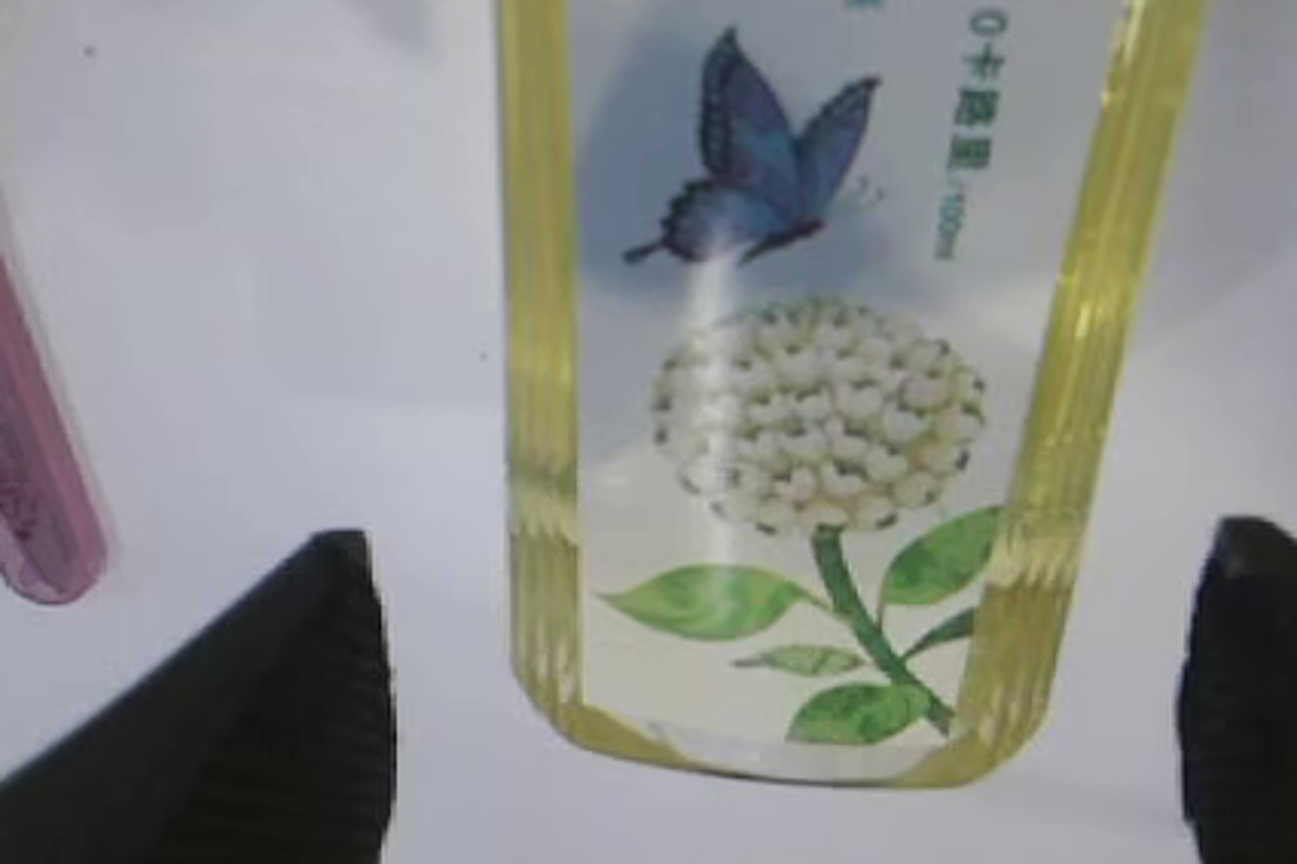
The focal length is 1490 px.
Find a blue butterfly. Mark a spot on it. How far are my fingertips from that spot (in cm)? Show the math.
Where the fingertips would meet: pixel (778, 569), depth ≈ 12.1 cm
Blue butterfly: pixel (764, 196), depth ≈ 11.8 cm
Forward = object depth - fingertip depth = 11.8 - 12.1 = -0.3 cm
Right of the fingertips ≈ -0.1 cm
Down from the fingertips ≈ -3.0 cm
Distance = √(forward² + right² + down²) = √((-0.3)² + (-0.1)² + (-3.0)²) = 3.0 cm
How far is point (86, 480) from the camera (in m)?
0.217
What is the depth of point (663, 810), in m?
0.250
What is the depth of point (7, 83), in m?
0.184
